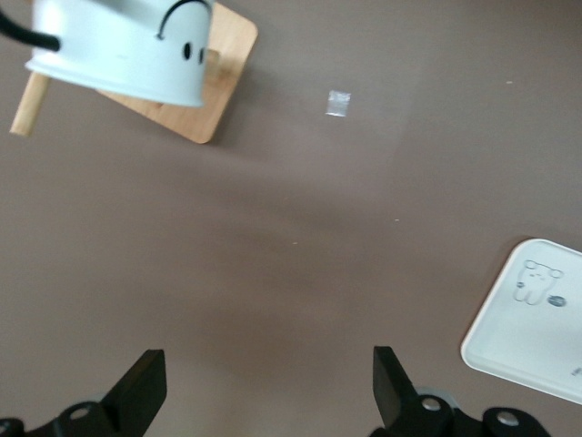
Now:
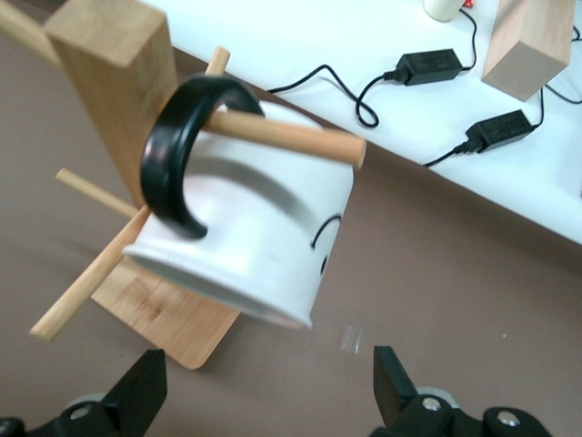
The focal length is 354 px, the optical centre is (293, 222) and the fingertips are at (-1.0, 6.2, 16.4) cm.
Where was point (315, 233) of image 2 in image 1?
[158, 25]
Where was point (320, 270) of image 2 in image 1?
[184, 57]
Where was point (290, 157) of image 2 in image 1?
out of view
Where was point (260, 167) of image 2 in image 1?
out of view
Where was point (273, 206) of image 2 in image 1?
[104, 7]
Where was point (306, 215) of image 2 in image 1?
[141, 9]
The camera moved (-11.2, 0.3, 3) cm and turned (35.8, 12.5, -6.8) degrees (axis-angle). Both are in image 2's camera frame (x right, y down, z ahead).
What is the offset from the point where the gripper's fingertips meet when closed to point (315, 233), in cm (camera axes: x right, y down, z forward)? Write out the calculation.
Same point in image 1: (158, 25)
Lens distortion: small
Without the rotation = (158, 25) rotated by (-35.8, -12.5, 6.8) degrees = (97, 239)
Shift in x = 97 - 315 = -218 px
Pixels from centre = 97 - 293 = -196 px
Depth = (focal length * move right - pixels from centre * move ahead) / shift = (354 * (-11.2) - (-196) * 3) / (-218) = (-3964.8 - (-588)) / (-218) = -3376.8 / (-218) = 15.5 cm
Right of the camera = (x - centre x) * depth / focal length = (315 - 293) * 15.5 / 354 = 1.0 cm
Down from the camera = (y - centre y) * depth / focal length = (233 - 222) * 15.5 / 354 = 0.5 cm
From the fingertips = (right, down, depth) - fingertips = (1.0, 0.5, 15.5) - (-1.0, 6.2, 16.4) = (2.0, -5.7, -0.9) cm
Between the fingers? no
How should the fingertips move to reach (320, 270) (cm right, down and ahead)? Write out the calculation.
Same point in image 1: (184, 57)
Lens distortion: small
Without the rotation = (184, 57) rotated by (-35.8, -12.5, 6.8) degrees = (113, 270)
Shift in x = 113 - 320 = -207 px
Pixels from centre = 113 - 293 = -180 px
Depth = (focal length * move right - pixels from centre * move ahead) / shift = (354 * (-11.2) - (-180) * 3) / (-207) = (-3964.8 - (-540)) / (-207) = -3424.8 / (-207) = 16.5 cm
Right of the camera = (x - centre x) * depth / focal length = (320 - 293) * 16.5 / 354 = 1.3 cm
Down from the camera = (y - centre y) * depth / focal length = (270 - 222) * 16.5 / 354 = 2.2 cm
From the fingertips = (right, down, depth) - fingertips = (1.3, 2.2, 16.5) - (-1.0, 6.2, 16.4) = (2.3, -4.0, 0.1) cm
Between the fingers? no
